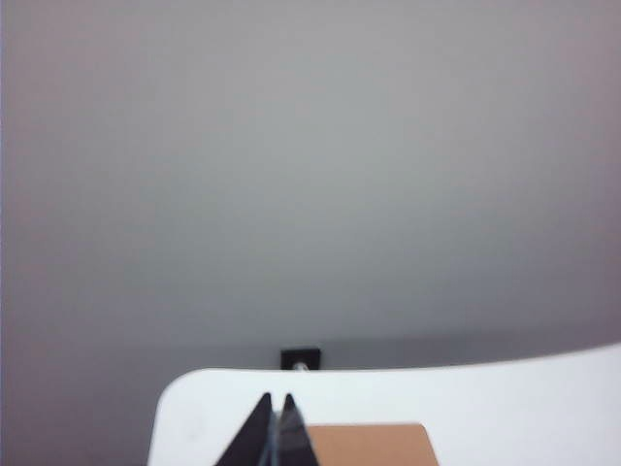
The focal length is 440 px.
Could you estimate how far the notebook located at (378, 446) is from the fingertips of the gripper?
Answer: 38.1 centimetres
